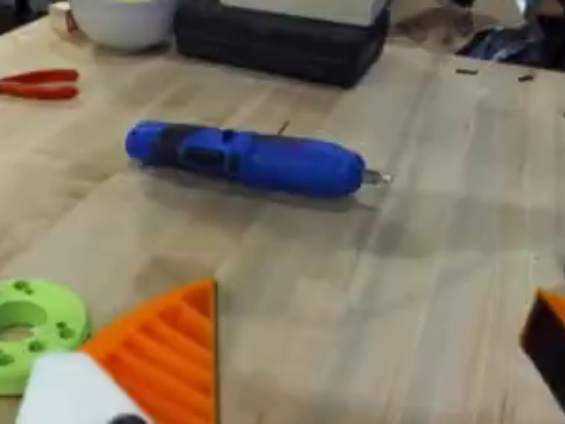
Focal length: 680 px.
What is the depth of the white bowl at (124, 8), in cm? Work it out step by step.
Real span ≈ 12.4 cm
Edges: (72, 10), (175, 10)
Span in the image = 175 − 72 = 103 px
Distance = focal length × real span / span in the image = 680 × 12.4 / 103 = 81.9 cm
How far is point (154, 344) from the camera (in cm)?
16.5
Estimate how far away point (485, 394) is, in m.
0.40
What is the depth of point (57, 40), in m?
0.88
